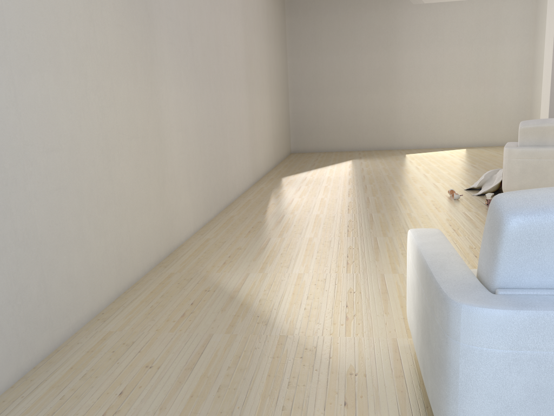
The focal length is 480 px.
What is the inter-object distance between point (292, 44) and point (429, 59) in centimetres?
313

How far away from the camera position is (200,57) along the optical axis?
15.3 feet

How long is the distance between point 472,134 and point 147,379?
10.5m

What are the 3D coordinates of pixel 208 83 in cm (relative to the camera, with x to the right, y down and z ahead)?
(-70, -128, 493)

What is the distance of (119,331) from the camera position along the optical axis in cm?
249

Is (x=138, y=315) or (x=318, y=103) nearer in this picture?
(x=138, y=315)

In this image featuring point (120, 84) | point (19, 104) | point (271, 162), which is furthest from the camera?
point (271, 162)

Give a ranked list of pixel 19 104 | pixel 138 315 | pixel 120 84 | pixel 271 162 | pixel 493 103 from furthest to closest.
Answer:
pixel 493 103, pixel 271 162, pixel 120 84, pixel 138 315, pixel 19 104

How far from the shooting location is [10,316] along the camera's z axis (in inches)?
80.1

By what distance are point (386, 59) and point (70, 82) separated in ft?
31.3

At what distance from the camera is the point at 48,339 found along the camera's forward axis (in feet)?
7.50

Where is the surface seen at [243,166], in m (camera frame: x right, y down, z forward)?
(-0.45, -0.56, 6.45)

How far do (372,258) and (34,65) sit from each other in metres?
2.43

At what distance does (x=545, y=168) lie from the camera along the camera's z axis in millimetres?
4809

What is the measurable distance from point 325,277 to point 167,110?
72.6 inches

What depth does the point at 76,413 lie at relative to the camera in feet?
5.99

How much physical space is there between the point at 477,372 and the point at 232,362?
116cm

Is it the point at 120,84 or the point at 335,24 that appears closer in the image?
the point at 120,84

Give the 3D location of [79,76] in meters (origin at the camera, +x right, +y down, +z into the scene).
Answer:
(-1.06, -0.71, 2.58)

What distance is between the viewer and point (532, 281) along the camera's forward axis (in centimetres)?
131

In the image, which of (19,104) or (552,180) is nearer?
(19,104)

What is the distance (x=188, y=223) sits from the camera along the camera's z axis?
425 centimetres

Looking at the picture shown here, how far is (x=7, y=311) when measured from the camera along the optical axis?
201 cm
